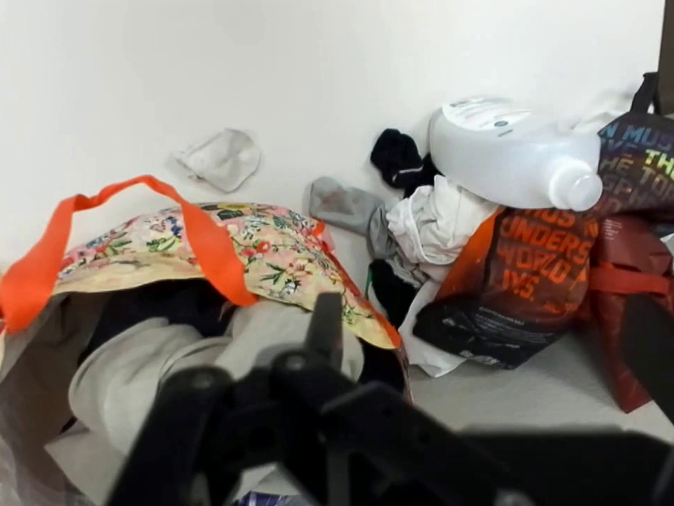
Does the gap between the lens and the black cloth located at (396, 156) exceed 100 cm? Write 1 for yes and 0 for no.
0
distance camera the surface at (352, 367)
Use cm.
45.8 cm
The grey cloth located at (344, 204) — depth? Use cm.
77.2 cm
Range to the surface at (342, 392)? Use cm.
10.0 cm
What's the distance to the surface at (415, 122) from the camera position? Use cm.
77.2 cm
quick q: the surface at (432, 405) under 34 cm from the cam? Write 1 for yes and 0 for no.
0
